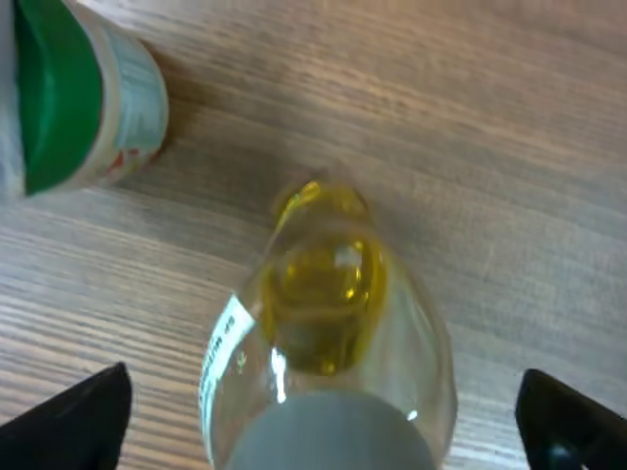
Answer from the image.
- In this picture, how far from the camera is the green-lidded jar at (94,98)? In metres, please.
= 0.119
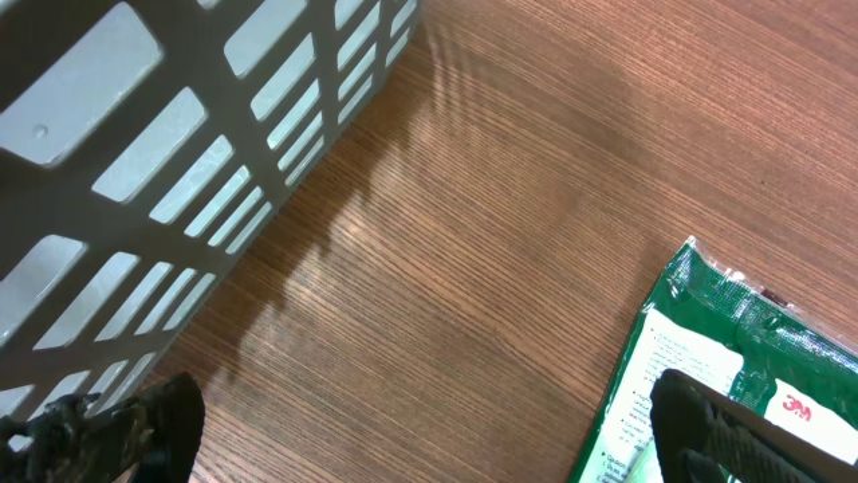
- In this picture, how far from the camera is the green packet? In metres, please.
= 0.230
